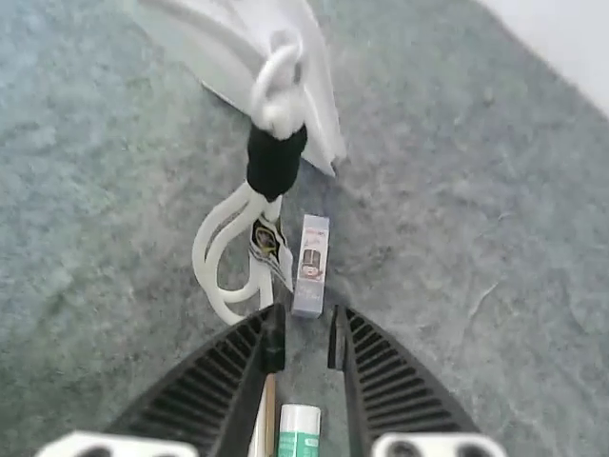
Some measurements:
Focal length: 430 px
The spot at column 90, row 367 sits 22.0 cm from the camera.
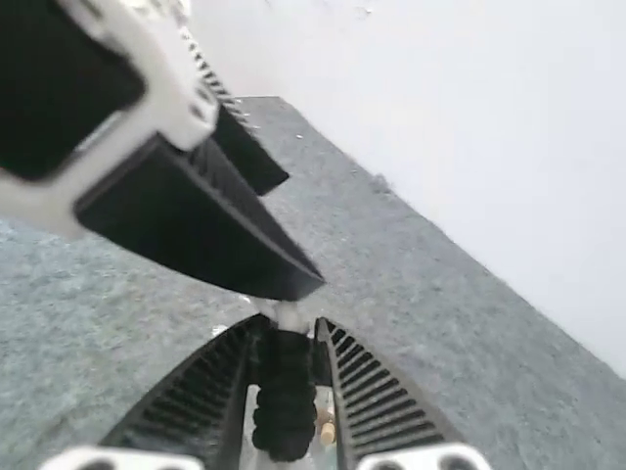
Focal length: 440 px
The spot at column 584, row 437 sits 34.5 cm from the camera.
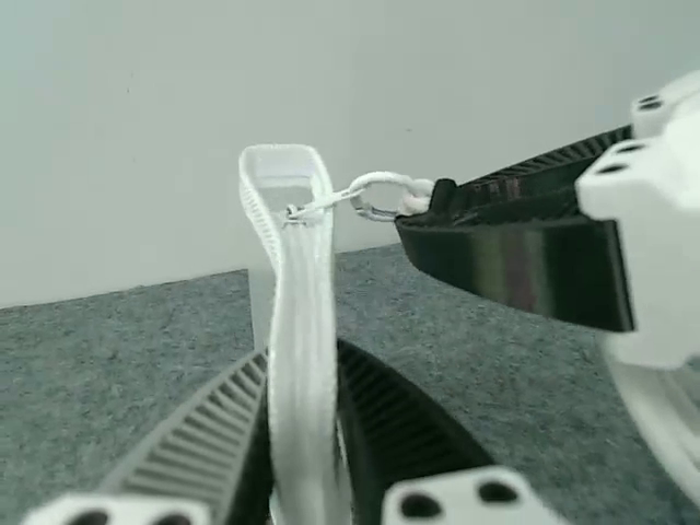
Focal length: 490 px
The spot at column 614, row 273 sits 9.6 cm from the camera.
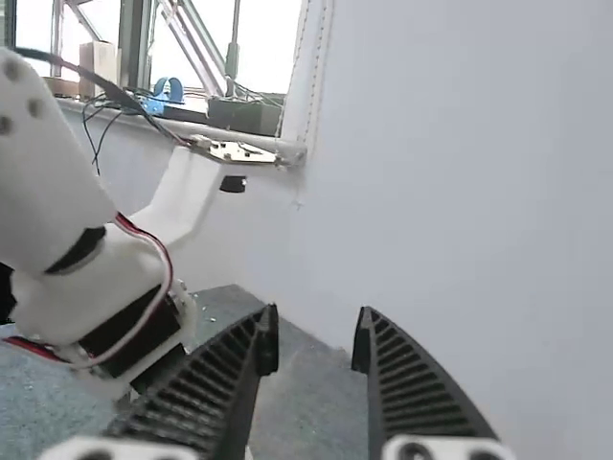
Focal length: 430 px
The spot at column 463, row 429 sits 7.9 cm from the camera.
